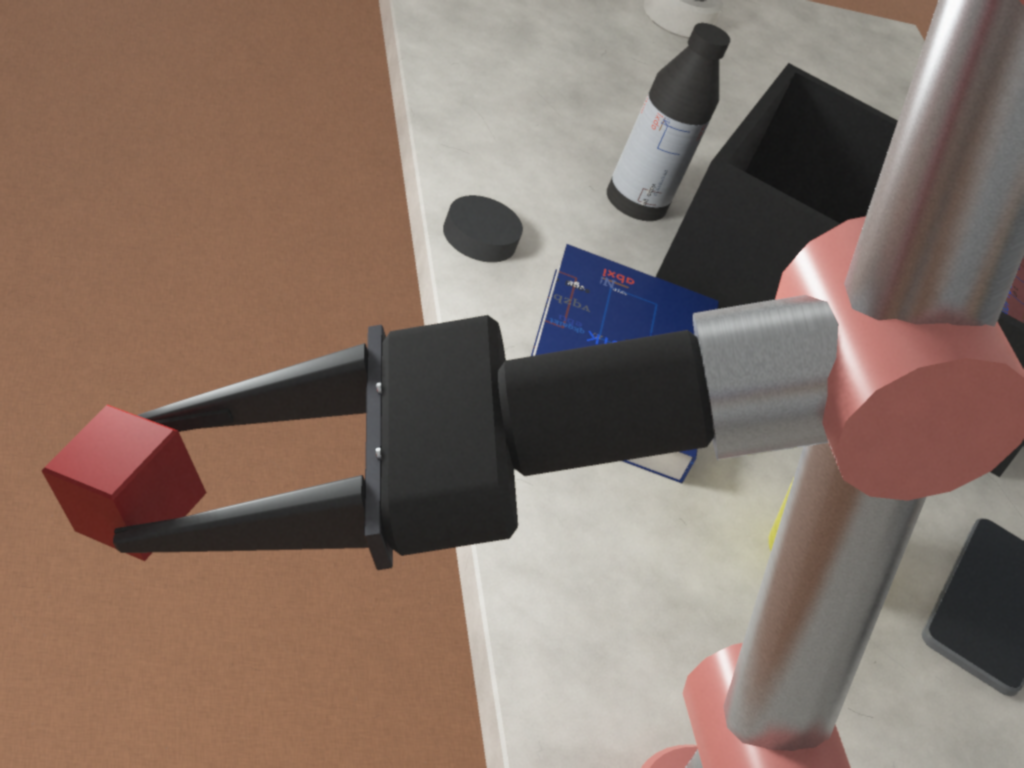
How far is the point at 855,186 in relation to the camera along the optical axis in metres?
1.334

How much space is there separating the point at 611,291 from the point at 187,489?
0.613 m

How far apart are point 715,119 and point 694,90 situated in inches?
9.39

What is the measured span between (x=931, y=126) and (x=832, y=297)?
0.077 metres

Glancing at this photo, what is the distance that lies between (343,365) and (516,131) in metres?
0.764

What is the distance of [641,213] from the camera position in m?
1.292

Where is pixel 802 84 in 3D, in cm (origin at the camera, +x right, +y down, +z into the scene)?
(23.8, -24.5, 130.6)

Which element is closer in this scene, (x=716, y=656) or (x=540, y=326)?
(x=716, y=656)

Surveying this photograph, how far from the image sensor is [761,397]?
550mm

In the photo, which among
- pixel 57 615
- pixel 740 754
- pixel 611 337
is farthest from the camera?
pixel 57 615

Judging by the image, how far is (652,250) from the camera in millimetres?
1271

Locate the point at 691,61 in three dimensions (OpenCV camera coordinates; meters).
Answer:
(0.137, -0.246, 1.214)

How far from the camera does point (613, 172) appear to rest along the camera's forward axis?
1.336 metres

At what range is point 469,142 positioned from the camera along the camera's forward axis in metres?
1.301

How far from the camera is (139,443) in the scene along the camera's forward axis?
58.2 cm

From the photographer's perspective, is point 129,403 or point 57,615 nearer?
point 57,615

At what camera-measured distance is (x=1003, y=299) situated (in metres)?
0.541
